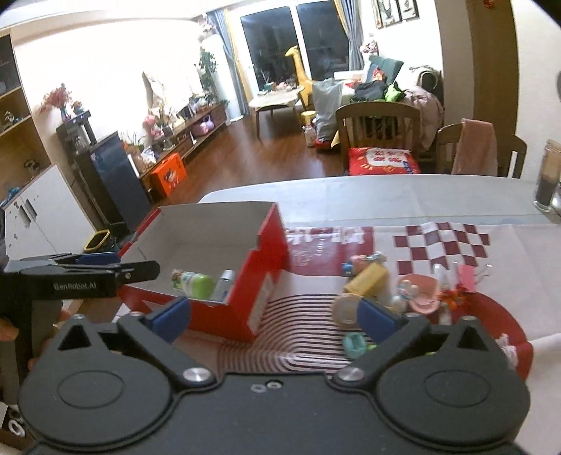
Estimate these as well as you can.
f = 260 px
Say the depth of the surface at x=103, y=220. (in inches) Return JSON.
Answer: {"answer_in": 79.1}
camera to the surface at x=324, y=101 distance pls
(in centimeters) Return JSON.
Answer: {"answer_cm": 218.7}
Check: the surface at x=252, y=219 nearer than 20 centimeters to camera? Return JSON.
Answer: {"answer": false}
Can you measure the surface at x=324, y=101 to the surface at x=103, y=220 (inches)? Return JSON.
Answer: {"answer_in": 91.2}
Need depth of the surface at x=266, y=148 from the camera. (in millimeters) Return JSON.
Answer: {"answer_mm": 2986}
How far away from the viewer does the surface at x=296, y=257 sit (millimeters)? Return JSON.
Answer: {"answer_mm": 472}
